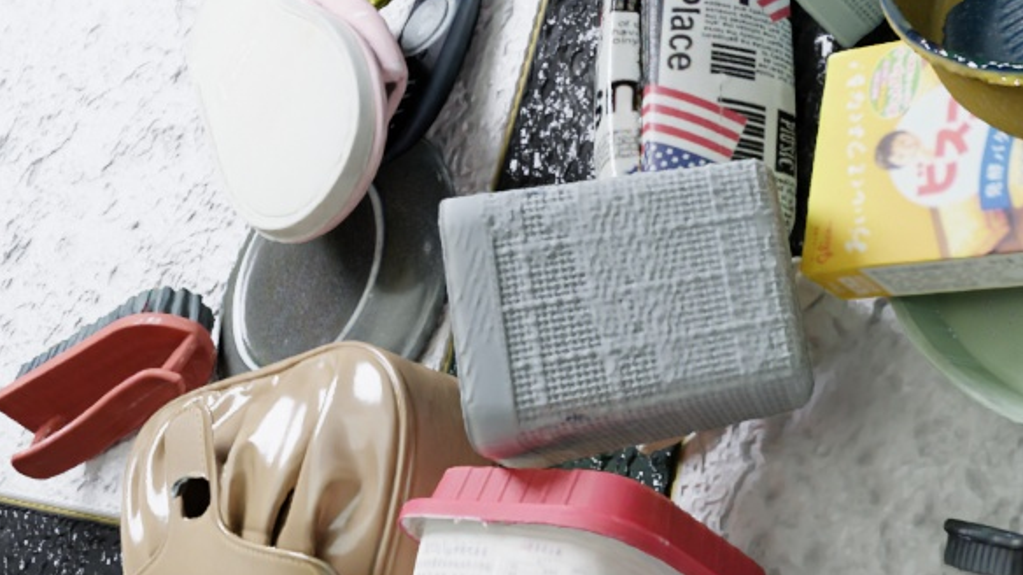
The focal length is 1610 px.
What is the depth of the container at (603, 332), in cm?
56.7
